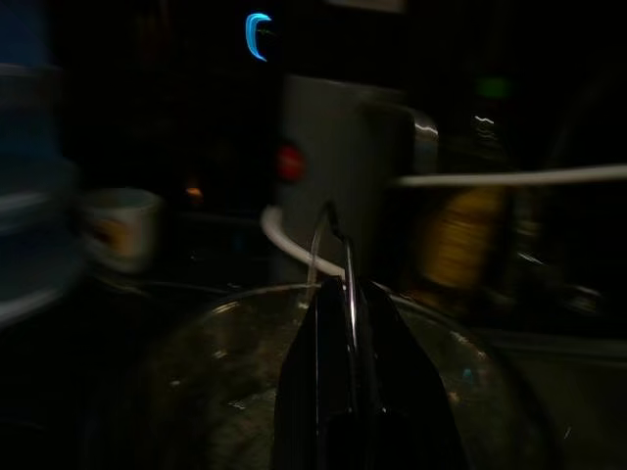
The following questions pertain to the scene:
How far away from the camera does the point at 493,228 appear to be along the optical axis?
436 millimetres

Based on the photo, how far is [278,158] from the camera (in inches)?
15.32

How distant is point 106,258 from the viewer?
440 millimetres

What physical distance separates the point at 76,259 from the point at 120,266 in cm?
4.3

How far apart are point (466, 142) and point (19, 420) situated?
1.460ft

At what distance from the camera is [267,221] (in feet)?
1.363

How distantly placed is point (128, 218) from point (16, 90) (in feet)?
0.521

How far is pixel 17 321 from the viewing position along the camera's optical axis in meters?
0.349

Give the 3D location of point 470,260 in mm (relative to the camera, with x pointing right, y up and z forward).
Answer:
(175, -35, 447)

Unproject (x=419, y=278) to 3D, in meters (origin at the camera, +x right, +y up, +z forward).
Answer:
(0.128, -0.060, 0.485)

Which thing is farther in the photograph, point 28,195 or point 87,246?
point 87,246

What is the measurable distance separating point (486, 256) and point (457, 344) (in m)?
0.307

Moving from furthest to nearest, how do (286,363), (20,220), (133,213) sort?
(133,213), (20,220), (286,363)

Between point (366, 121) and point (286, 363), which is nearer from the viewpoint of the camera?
point (286, 363)

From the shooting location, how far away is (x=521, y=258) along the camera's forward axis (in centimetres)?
47.1

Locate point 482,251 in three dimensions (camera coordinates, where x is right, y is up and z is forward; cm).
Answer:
(18.6, -2.4, 44.3)

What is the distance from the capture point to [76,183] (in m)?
0.376

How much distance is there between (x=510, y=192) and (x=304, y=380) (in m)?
0.410

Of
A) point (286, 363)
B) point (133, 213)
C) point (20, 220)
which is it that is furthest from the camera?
point (133, 213)

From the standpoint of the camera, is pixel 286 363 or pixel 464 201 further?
pixel 464 201

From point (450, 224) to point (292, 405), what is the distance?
0.408 meters

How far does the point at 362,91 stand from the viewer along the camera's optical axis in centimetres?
33.1

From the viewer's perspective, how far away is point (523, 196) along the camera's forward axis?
16.84 inches
